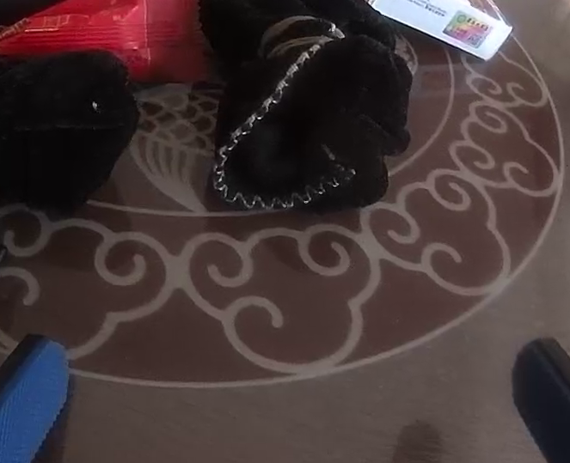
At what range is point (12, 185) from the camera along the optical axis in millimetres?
117

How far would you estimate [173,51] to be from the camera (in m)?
0.157

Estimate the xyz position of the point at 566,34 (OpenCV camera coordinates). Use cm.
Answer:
(17.0, -11.5, 27.0)

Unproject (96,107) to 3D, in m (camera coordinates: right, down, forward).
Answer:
(-0.042, -0.027, 0.111)

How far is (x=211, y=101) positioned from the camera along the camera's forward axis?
6.74 inches

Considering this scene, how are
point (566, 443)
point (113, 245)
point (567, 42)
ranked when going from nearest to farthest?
point (566, 443)
point (113, 245)
point (567, 42)

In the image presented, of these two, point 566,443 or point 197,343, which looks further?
point 197,343

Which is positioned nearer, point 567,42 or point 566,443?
point 566,443

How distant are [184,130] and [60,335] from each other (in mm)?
75

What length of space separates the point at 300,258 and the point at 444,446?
0.063 m

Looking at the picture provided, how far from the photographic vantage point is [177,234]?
0.458ft

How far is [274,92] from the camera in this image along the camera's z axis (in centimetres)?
13.0

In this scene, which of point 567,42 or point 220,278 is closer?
point 220,278

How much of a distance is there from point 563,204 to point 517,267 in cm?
4.3

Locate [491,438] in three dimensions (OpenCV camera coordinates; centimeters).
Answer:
(5.3, 5.5, 12.3)

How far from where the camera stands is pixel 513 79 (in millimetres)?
223

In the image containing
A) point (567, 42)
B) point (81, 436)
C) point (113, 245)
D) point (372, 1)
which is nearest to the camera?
point (81, 436)

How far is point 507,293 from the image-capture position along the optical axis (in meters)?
0.151

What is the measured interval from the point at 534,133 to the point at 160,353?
171 millimetres

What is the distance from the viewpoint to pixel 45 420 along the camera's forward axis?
9.5cm

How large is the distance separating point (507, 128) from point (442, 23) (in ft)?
0.172

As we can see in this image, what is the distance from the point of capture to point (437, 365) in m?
0.133

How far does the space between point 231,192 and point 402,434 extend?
77 millimetres
